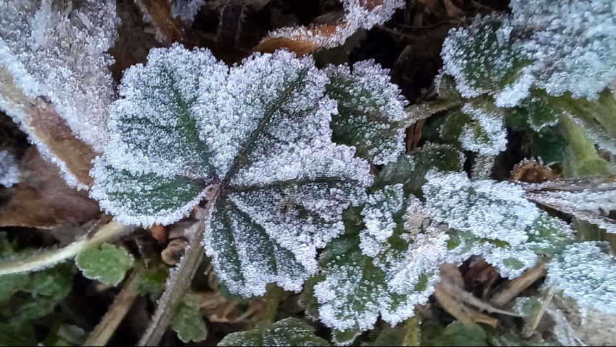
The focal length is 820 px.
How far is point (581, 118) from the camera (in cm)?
12.7
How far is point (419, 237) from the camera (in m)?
0.13
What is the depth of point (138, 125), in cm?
12.7
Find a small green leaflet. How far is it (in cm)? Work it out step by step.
Location: (105, 263)
Endpoints: (74, 263), (132, 264)
Apparent span = sqrt((132 - 74)**2 + (264 - 263)**2) = 58 px
True span ~ 1.0 cm
Distance = focal length * true span / apparent span = 820 * 1.0 / 58 = 14.1 cm
